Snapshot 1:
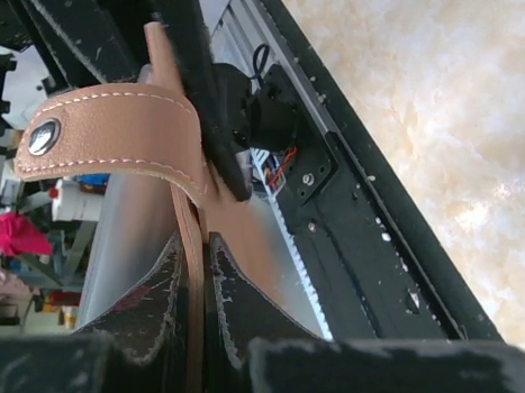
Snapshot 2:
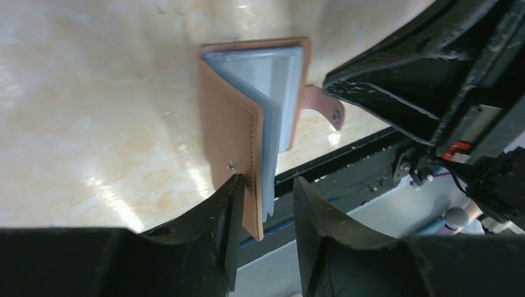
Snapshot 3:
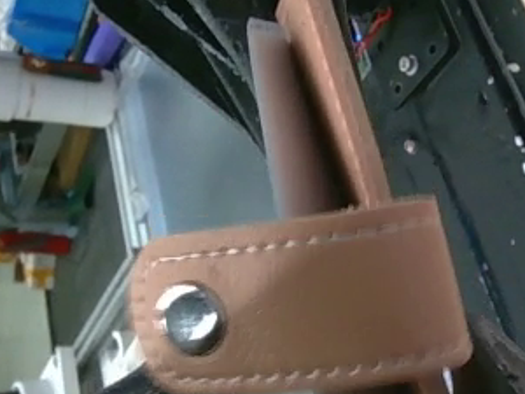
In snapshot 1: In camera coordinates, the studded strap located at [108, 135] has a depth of 9.9 centimeters.
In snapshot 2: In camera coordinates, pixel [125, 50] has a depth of 14.7 centimeters.
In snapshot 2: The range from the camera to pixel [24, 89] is 13.8 centimeters.
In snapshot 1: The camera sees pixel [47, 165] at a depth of 10.1 centimeters.
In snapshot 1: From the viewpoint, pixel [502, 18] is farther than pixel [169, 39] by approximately 24.2 centimeters.
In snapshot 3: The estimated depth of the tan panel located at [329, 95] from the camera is 11.9 centimeters.
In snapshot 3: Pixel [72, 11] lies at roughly 107.8 centimeters from the camera.
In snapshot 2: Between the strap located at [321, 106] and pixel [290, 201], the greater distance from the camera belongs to pixel [290, 201].
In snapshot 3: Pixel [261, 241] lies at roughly 9.3 centimeters from the camera.
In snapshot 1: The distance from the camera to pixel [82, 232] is 356.5 centimeters.
